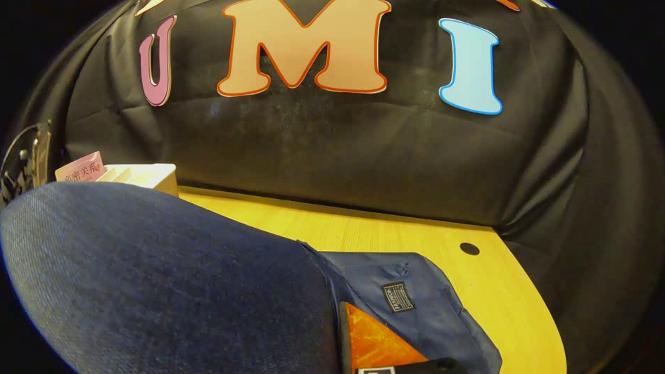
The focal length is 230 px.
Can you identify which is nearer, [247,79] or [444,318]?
[444,318]

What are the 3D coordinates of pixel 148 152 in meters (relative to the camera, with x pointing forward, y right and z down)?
(0.534, -0.576, -0.147)

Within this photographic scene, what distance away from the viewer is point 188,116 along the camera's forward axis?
18.25 inches

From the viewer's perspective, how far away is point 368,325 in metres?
0.101

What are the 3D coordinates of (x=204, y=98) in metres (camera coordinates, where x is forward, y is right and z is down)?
(0.437, -0.299, -0.246)

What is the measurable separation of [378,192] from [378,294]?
329 millimetres

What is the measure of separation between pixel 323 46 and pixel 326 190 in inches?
14.84

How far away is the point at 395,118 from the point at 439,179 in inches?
7.79

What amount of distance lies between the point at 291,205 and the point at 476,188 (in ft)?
1.589

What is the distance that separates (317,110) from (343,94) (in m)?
0.065

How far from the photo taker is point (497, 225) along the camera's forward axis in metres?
0.551

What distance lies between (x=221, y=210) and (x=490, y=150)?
0.694 meters

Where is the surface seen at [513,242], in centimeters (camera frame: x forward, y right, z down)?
(54.2, 58.9, 18.1)

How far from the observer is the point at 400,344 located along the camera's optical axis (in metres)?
0.082

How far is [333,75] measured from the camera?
41.8 cm

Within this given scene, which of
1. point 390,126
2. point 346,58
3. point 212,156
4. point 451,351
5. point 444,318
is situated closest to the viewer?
point 451,351

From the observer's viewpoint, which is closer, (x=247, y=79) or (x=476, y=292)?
(x=476, y=292)

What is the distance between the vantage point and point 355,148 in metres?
0.490

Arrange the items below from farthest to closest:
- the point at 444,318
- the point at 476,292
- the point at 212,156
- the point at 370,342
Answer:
the point at 212,156 → the point at 476,292 → the point at 444,318 → the point at 370,342

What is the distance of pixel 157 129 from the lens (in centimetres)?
49.1

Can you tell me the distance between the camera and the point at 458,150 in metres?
0.473

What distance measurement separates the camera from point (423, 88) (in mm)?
423

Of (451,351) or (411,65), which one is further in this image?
(411,65)
